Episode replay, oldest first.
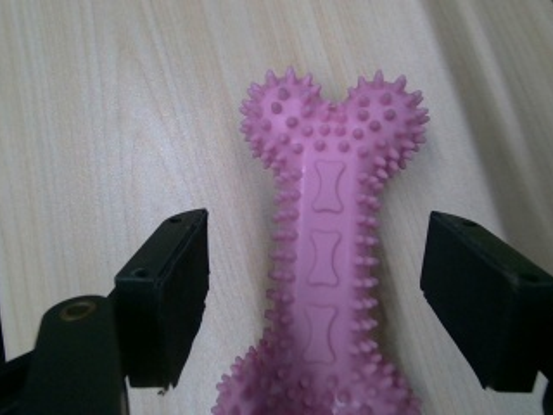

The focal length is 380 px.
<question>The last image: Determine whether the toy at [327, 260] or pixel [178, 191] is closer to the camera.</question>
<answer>the toy at [327, 260]</answer>
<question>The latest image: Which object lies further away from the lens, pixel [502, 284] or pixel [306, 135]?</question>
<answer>pixel [306, 135]</answer>
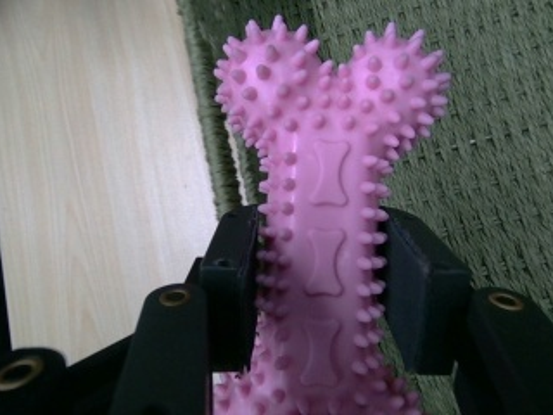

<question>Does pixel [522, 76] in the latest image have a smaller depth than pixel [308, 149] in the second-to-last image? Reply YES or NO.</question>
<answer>NO</answer>
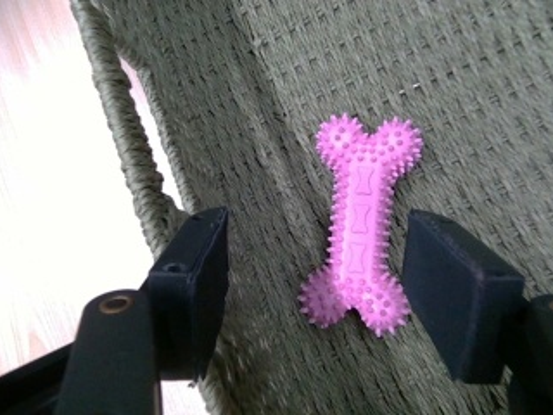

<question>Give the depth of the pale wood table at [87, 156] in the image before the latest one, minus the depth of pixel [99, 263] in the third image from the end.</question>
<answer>15.9 centimetres</answer>
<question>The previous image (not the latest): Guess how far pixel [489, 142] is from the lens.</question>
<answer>23.1 centimetres</answer>
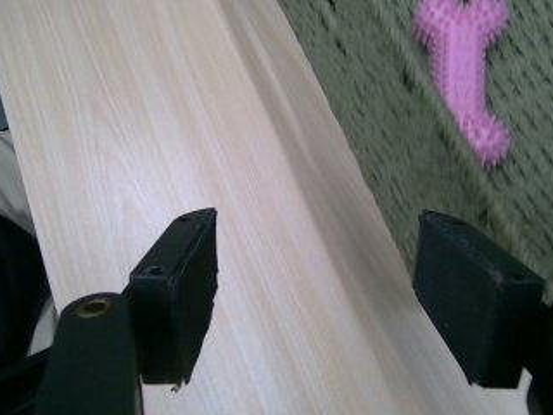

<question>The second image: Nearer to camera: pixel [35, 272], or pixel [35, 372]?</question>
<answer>pixel [35, 372]</answer>
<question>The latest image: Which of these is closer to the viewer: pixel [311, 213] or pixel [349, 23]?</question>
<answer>pixel [349, 23]</answer>
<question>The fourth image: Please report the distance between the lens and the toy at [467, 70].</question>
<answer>22.5 centimetres</answer>
